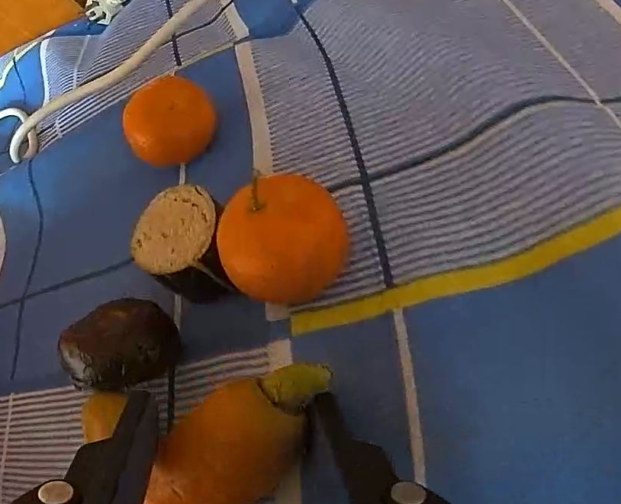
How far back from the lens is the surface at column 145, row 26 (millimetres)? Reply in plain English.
The surface at column 145, row 26 sits 261 millimetres from the camera.

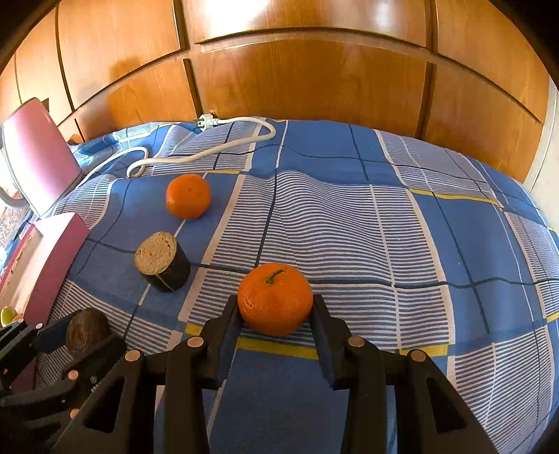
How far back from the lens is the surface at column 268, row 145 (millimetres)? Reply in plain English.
The surface at column 268, row 145 sits 227 millimetres from the camera.

